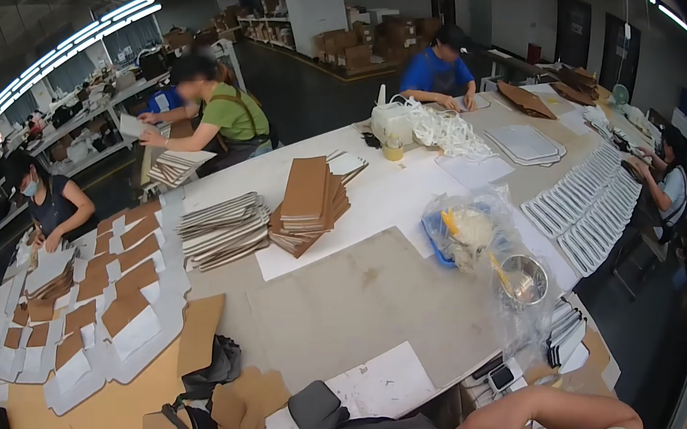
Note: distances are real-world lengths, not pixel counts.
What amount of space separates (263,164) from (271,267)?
0.617 m

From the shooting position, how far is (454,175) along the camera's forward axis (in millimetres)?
1174

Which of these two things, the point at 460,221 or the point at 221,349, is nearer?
the point at 221,349

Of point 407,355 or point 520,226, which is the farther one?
point 520,226

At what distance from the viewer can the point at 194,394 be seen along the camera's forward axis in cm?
59.7

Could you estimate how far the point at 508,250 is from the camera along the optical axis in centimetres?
81.8

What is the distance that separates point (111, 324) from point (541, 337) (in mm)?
1364

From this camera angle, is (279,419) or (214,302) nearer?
(279,419)

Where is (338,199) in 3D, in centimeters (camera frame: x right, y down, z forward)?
(-1.6, -5.1, 98.3)

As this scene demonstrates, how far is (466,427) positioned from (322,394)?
439 millimetres

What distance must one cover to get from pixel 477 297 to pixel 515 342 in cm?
17.5

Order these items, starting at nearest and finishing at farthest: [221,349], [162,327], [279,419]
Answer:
[279,419]
[221,349]
[162,327]

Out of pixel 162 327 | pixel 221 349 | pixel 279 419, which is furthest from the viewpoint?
pixel 162 327

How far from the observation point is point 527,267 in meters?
0.728

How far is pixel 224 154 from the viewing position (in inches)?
55.60

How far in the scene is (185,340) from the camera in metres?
0.685

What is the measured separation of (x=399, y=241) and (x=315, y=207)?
0.298 metres

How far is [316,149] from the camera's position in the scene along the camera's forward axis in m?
1.367

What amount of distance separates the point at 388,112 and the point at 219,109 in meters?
0.766

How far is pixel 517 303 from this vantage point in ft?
2.055

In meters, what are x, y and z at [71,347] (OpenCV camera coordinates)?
(-0.990, 0.486, 0.646)

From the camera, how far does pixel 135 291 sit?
33.24 inches

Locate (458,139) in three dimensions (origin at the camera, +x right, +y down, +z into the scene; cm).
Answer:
(53.9, -34.7, 126.0)
